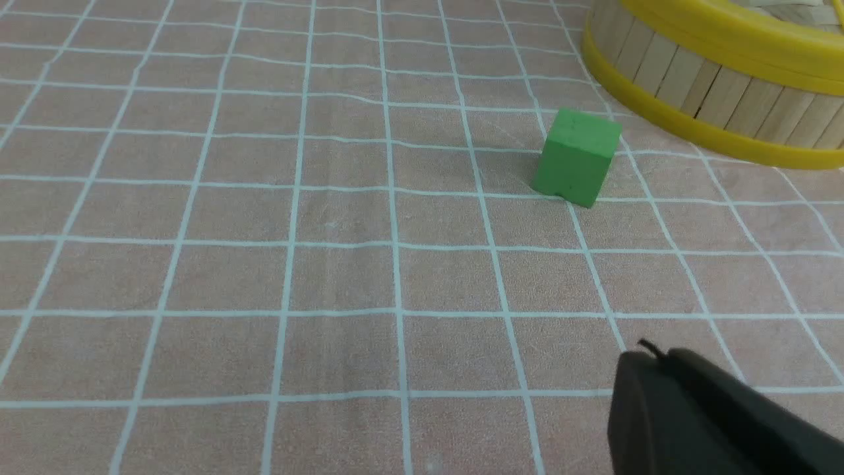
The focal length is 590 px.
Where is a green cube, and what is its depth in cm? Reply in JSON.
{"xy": [581, 142], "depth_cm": 29.7}
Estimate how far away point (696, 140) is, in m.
0.367
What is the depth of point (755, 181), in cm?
35.3
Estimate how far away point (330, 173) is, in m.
0.304
